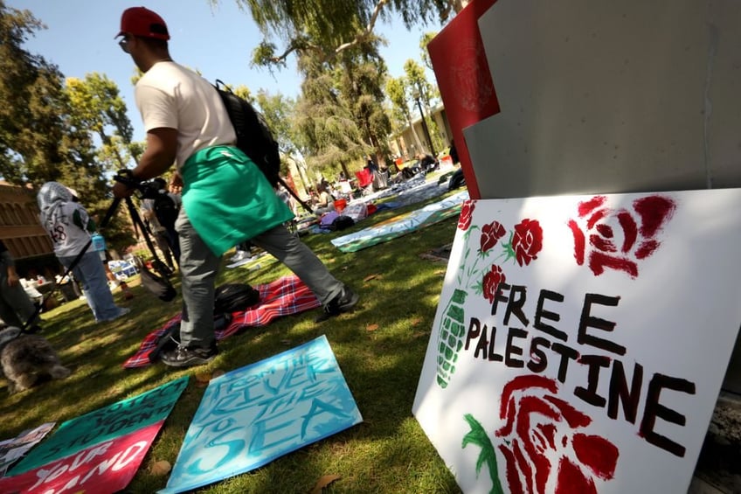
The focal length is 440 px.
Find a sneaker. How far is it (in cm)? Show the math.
Pixel: (189, 356)
Edges: (160, 358), (218, 352)
Apparent span = √((218 − 160)² + (358 − 352)²) = 58 px
True span ≈ 28.7 cm
Depth = focal length × true span / apparent span = 440 × 28.7 / 58 = 217.7 cm
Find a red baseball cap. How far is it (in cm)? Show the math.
Pixel: (142, 24)
Edges: (121, 18), (169, 33)
Apparent span = √((169 − 121)² + (33 − 18)²) = 50 px
True span ≈ 21.2 cm
Depth = focal length × true span / apparent span = 440 × 21.2 / 50 = 186.6 cm
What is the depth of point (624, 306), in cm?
89.3
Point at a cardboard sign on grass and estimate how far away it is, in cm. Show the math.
Pixel: (263, 414)
Edges: (160, 491), (340, 371)
Apparent span = √((340 − 160)² + (491 − 371)²) = 216 px
True span ≈ 76.8 cm
Depth = focal length × true span / apparent span = 440 × 76.8 / 216 = 156.4 cm
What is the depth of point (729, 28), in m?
0.824
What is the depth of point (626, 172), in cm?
100.0
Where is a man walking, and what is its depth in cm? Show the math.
Pixel: (208, 185)
Edges: (135, 7), (323, 316)
Apparent span = √((323 − 135)² + (316 − 7)²) = 362 px
True span ≈ 161.0 cm
Depth = focal length × true span / apparent span = 440 × 161.0 / 362 = 195.7 cm
